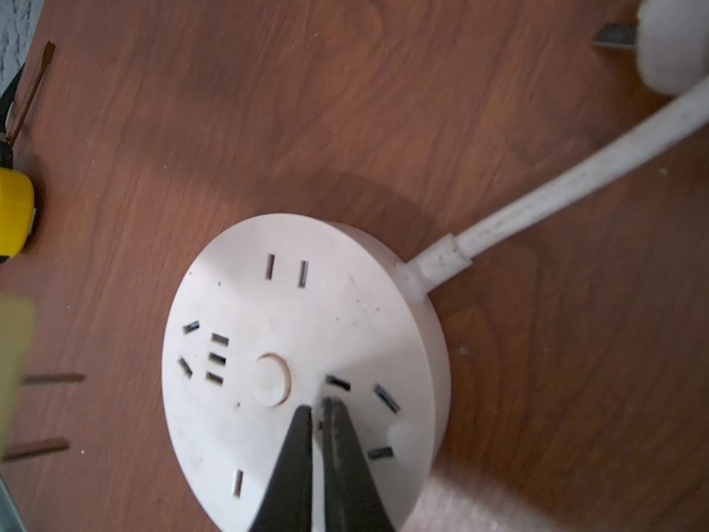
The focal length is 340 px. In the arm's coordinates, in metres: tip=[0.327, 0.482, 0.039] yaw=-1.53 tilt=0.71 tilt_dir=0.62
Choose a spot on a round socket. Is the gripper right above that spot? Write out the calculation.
Round socket: pixel (275, 311)
Spot straight below the gripper: (327, 426)
Gap right in the picture ≈ -0.017 m
Gap up in the picture ≈ 0.029 m
Picture right, in the arm's axes = (cos(yaw), sin(yaw)) = (cos(-1.53), sin(-1.53)) = (0.041, -0.999)
Picture up, in the arm's axes = (-sin(yaw), cos(yaw)) = (0.999, 0.041)
Move = gap right × picture right + gap up × picture up = -0.017 × (0.041, -0.999) + 0.029 × (0.999, 0.041) = (0.028, 0.018) m
New position = tip + move = (0.327, 0.482) + (0.028, 0.018) = (0.355, 0.500) m
Distance to move = √(0.028² + 0.018²) = 0.033 m
Lined up (within 0.02 m)? 0.033 ≥ 0.02, so no
